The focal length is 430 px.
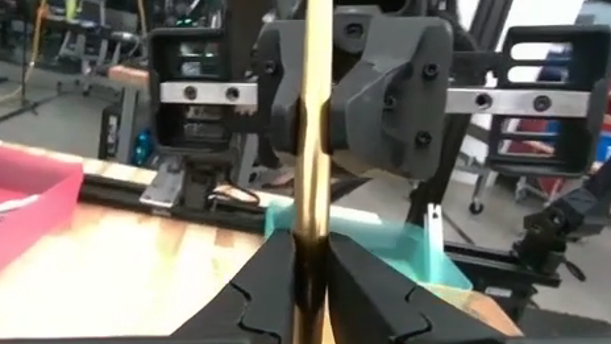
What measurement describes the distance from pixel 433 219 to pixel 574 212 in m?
0.22

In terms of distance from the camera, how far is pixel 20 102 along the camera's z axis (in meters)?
3.38

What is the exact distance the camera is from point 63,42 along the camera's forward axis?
386.7 cm

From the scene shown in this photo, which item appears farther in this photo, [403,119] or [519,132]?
[519,132]

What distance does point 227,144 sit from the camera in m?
0.21

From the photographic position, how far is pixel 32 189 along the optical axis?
0.59 metres

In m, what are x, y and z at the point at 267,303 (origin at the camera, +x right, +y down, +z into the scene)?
(-0.006, 0.021, 0.068)

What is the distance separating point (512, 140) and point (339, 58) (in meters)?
0.08

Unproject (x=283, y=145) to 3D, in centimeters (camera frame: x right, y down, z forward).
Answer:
(-0.6, -0.7, 11.1)

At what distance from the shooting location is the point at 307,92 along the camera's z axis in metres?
0.11

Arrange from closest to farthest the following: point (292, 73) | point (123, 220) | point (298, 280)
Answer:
point (298, 280)
point (292, 73)
point (123, 220)

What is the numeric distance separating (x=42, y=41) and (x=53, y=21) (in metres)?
0.60

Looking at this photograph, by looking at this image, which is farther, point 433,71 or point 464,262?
point 464,262

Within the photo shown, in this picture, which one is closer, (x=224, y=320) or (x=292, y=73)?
(x=224, y=320)

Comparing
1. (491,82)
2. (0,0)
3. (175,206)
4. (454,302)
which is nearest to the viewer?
(491,82)

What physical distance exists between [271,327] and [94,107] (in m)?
4.27

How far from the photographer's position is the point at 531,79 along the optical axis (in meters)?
0.18

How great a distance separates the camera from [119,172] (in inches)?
29.71

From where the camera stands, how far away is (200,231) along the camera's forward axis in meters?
0.64

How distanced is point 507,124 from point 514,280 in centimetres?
66.3

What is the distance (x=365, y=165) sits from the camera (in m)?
0.12

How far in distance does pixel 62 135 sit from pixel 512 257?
123.00 inches

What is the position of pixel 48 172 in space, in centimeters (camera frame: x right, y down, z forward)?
(-37.4, 0.0, 58.8)
